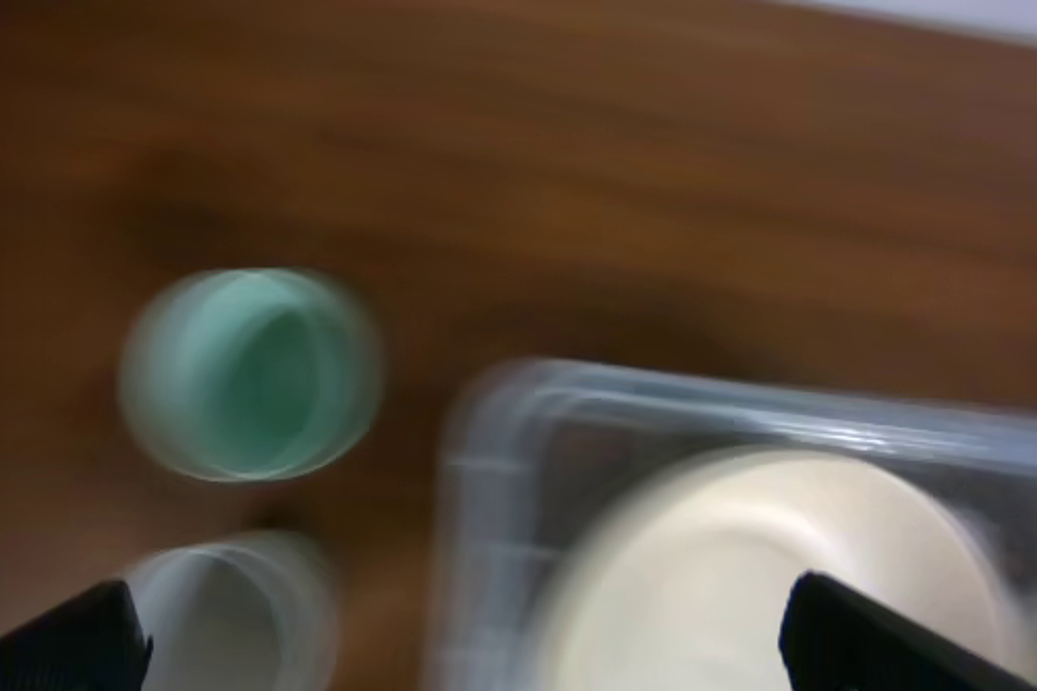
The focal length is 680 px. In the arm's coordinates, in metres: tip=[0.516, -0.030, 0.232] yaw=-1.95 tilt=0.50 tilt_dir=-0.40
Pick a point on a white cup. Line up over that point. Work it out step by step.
White cup: at (231, 598)
Spot straight below the gripper: (463, 462)
Gap right in the picture ≈ -0.106 m
Gap up in the picture ≈ -0.062 m
Picture right, in the arm's axes = (cos(yaw), sin(yaw)) = (cos(-1.95), sin(-1.95)) = (-0.370, -0.929)
Picture up, in the arm's axes = (-sin(yaw), cos(yaw)) = (0.929, -0.370)
Move = gap right * picture right + gap up * picture up = -0.106 * (-0.370, -0.929) + (-0.062) * (0.929, -0.370) = (-0.018, 0.121) m
New position = tip + move = (0.516, -0.030) + (-0.018, 0.121) = (0.498, 0.091) m
Length of the move = sqrt((-0.018)^2 + 0.121^2) = 0.122 m
Lined up already (within 0.02 m)? 0.122 >= 0.02, so no
